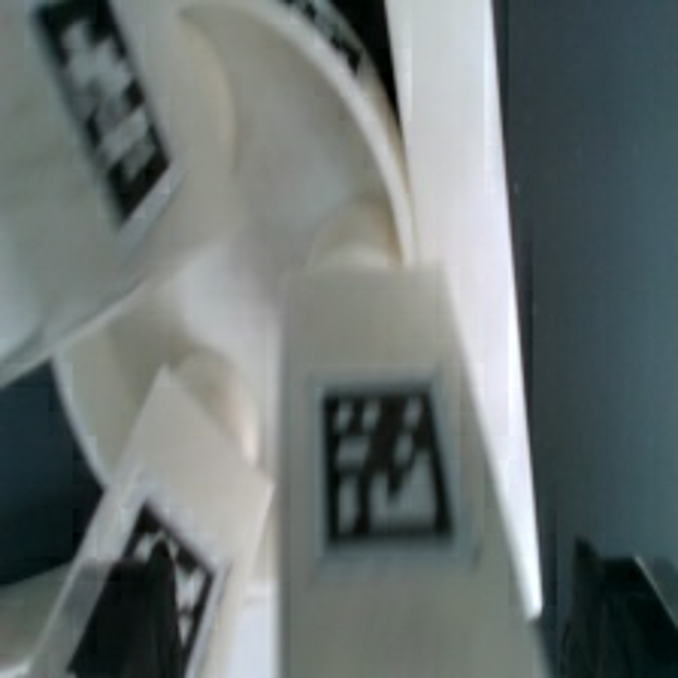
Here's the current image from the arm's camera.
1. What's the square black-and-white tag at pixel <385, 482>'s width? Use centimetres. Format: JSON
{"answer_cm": 2.0}
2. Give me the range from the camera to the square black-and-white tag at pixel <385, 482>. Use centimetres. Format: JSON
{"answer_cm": 7.6}
